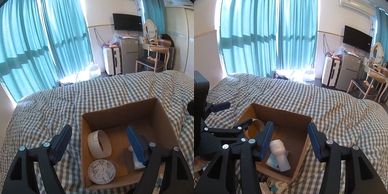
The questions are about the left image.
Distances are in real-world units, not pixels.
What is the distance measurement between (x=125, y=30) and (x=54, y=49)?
1.684 metres

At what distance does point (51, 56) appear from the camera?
68.24 inches

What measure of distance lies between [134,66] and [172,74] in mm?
1485

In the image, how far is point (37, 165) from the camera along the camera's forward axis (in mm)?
166

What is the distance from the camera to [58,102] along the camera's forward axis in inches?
18.20

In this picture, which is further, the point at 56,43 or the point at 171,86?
the point at 56,43

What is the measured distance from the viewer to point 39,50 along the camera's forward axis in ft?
3.953

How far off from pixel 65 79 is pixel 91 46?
100.8 cm

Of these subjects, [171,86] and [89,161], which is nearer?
[89,161]

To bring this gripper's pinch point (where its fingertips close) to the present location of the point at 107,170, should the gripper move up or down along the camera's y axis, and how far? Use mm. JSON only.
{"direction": "down", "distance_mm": 113}

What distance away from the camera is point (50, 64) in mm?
1613

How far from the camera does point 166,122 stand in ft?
0.586

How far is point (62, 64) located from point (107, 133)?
217.4cm

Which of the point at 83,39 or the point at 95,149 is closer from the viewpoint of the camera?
the point at 95,149

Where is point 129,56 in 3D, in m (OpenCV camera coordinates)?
(0.660, -0.845, 1.699)

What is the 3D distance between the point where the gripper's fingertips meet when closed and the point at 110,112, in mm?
117

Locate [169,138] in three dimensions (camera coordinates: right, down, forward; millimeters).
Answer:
(182, 102, 159)

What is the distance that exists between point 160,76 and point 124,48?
1404 millimetres

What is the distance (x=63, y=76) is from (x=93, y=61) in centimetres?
82.3

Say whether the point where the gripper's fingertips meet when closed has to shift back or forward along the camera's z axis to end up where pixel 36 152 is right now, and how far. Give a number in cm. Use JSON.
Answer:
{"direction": "back", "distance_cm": 7.2}

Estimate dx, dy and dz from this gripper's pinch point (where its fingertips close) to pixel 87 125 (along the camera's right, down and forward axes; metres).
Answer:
(-0.030, 0.037, 0.120)

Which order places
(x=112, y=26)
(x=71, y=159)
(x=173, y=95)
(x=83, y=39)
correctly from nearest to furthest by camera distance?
(x=71, y=159) → (x=173, y=95) → (x=112, y=26) → (x=83, y=39)

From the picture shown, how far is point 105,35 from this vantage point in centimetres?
171.9

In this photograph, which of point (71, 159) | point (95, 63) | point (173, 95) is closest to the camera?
point (71, 159)

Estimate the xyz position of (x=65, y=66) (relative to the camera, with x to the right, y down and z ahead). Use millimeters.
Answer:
(-769, -750, 2112)

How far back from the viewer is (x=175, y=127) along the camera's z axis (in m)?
0.219

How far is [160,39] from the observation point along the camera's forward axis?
159.1cm
